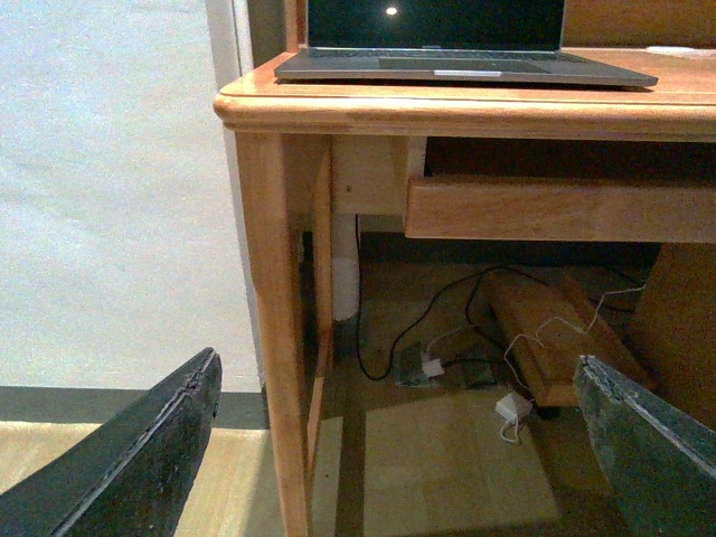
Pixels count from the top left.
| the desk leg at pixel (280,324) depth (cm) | 43.0 |
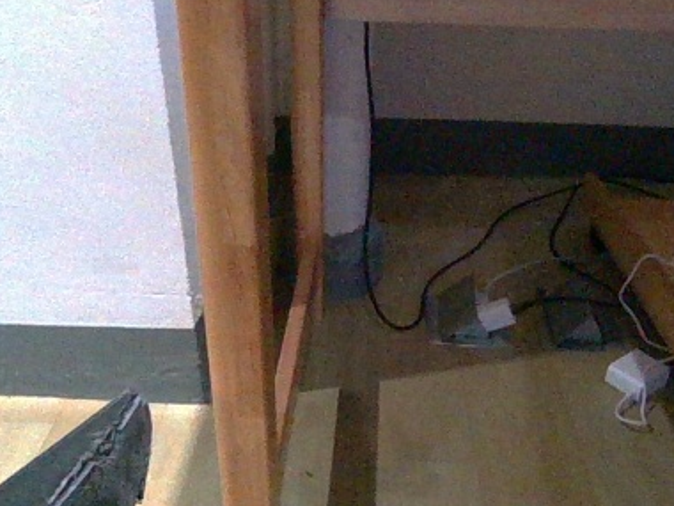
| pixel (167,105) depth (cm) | 66.4 |
